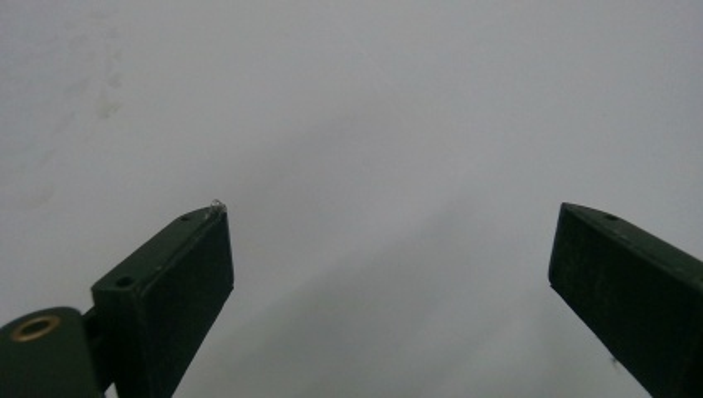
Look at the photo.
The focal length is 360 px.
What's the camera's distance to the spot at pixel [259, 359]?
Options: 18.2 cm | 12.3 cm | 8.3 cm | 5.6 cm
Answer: 12.3 cm
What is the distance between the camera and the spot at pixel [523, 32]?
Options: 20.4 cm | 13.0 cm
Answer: 20.4 cm
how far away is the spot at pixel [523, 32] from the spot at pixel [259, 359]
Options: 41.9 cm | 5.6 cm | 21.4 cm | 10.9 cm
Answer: 21.4 cm
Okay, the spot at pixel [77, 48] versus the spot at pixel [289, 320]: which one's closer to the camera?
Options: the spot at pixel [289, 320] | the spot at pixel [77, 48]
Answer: the spot at pixel [289, 320]
